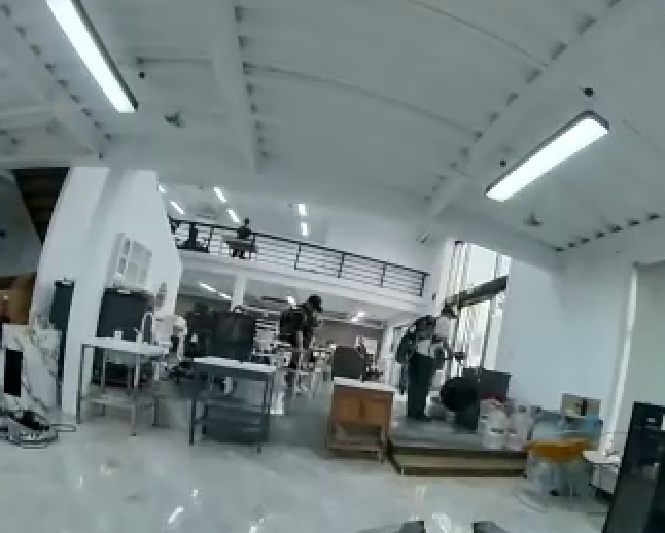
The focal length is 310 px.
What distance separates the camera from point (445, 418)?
13.048 ft

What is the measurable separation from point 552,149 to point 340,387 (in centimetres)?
262.1

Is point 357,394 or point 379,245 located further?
point 379,245

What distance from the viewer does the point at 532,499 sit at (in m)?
1.788

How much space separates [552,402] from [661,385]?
1.445 m

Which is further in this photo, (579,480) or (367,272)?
(367,272)

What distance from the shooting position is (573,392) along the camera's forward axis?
8.666 ft

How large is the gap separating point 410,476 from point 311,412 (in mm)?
1284

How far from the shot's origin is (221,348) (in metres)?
3.616

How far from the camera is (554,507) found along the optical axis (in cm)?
160.4

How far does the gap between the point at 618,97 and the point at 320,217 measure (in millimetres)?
5909

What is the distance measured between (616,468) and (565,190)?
9.056ft

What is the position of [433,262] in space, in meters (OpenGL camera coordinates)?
(2.219, 0.158, -6.885)

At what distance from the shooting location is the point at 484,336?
535.5cm

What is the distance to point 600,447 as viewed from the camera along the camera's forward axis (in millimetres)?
1929

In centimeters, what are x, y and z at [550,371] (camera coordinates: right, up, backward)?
(274.6, -123.9, -312.9)

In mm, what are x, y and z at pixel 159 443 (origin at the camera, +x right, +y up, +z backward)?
(-1678, -1440, -2545)

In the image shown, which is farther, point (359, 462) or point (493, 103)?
point (359, 462)

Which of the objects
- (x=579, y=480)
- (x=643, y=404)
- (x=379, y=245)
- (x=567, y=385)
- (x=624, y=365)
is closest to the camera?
(x=643, y=404)

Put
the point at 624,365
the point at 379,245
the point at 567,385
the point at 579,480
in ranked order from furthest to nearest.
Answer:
the point at 379,245
the point at 567,385
the point at 624,365
the point at 579,480

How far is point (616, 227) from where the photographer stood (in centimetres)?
257.5

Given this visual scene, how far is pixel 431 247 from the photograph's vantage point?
22.794ft

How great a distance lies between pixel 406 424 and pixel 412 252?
4216 mm
